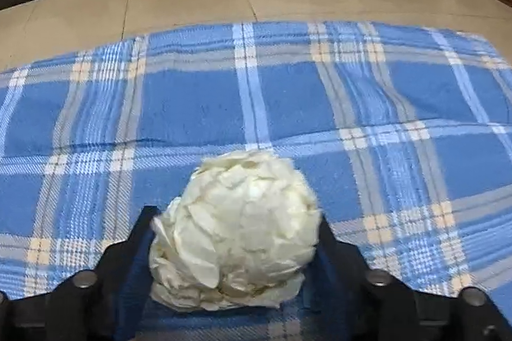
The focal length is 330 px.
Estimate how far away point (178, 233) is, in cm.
9.2
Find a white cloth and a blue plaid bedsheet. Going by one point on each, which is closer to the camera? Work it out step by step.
White cloth: pixel (235, 241), depth ≈ 9.0 cm
Blue plaid bedsheet: pixel (431, 160), depth ≈ 14.9 cm
Depths: 9.0 < 14.9
Answer: white cloth
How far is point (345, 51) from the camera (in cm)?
19.4
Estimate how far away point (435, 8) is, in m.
1.335
